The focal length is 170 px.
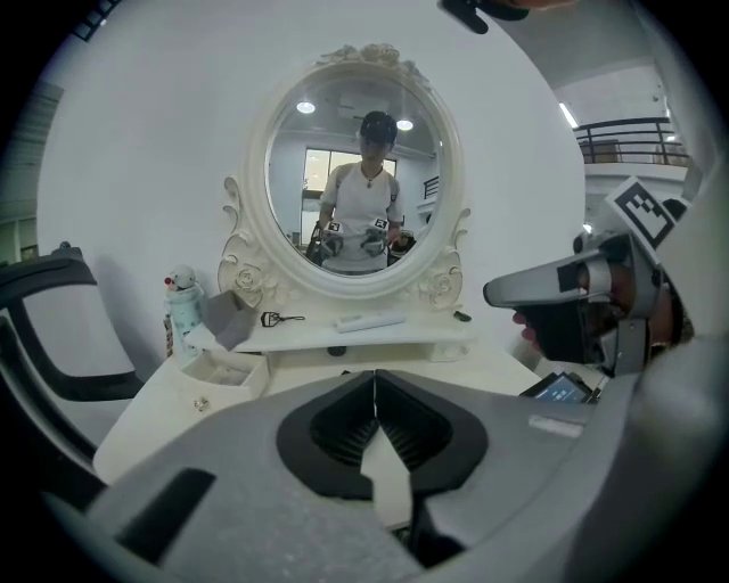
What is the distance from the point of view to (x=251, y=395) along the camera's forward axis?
8.27 inches

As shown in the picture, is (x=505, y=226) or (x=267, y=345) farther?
(x=505, y=226)

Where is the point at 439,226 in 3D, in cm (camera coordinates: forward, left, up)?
(43.2, -18.8, 16.9)

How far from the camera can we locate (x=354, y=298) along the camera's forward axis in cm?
42.3

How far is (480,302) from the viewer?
1.811 ft

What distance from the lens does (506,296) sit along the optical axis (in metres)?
0.123

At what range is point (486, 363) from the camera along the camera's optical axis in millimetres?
412

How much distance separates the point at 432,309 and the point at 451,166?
40.8cm

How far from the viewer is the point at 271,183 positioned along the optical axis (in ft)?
1.097

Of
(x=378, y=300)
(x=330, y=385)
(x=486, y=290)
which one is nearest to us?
(x=330, y=385)

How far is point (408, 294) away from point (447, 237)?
0.626 feet

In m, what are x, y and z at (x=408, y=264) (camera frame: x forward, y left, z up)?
(0.449, -0.104, 0.063)

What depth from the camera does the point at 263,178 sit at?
31.4 centimetres

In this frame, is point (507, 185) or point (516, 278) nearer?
point (516, 278)

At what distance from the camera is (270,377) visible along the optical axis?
1.041 ft

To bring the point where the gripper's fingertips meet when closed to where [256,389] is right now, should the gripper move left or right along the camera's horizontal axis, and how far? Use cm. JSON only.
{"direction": "left", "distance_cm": 21.0}

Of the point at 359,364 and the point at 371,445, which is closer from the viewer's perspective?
the point at 371,445

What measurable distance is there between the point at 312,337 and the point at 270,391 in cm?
14.1

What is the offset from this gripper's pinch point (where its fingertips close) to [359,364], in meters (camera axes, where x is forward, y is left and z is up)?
(0.289, 0.032, -0.134)

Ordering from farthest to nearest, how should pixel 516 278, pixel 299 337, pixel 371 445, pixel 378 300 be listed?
pixel 378 300, pixel 299 337, pixel 371 445, pixel 516 278

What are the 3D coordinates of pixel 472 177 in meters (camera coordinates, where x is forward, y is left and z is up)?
(0.402, -0.296, 0.322)

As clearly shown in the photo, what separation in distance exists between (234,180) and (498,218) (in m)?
0.740

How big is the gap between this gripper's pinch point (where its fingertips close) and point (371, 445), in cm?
21.9

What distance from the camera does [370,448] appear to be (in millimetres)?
209

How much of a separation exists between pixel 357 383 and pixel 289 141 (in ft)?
1.630

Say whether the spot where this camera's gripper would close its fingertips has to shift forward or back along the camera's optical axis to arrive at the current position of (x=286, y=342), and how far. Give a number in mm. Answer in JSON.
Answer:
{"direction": "forward", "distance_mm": 199}

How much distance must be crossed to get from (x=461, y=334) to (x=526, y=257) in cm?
51.9
